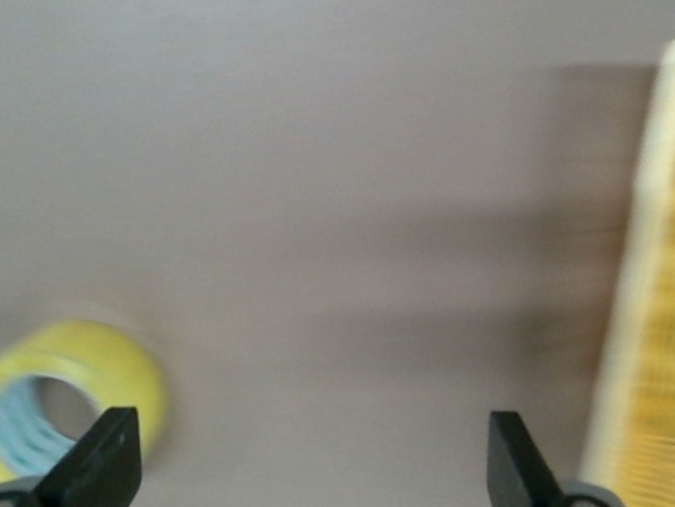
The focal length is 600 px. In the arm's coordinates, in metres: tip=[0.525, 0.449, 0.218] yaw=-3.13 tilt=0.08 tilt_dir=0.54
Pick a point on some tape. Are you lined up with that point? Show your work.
Tape: pixel (9, 440)
Where the gripper would land: (363, 247)
Gap right in the picture ~ -0.223 m
Gap up in the picture ~ -0.114 m
Picture right, in the arm's axes = (cos(yaw), sin(yaw)) = (cos(-3.13), sin(-3.13)) = (-1.000, -0.012)
Picture up, in the arm's axes = (-sin(yaw), cos(yaw)) = (0.012, -1.000)
Move = gap right * picture right + gap up * picture up = -0.223 * (-1.000, -0.012) + (-0.114) * (0.012, -1.000) = (0.222, 0.117) m
Goal = tip + move = (0.525, 0.449) + (0.222, 0.117) = (0.747, 0.566) m
Length of the move = sqrt(0.222**2 + 0.117**2) = 0.251 m
Lined up (within 0.02 m)? 0.251 >= 0.02, so no
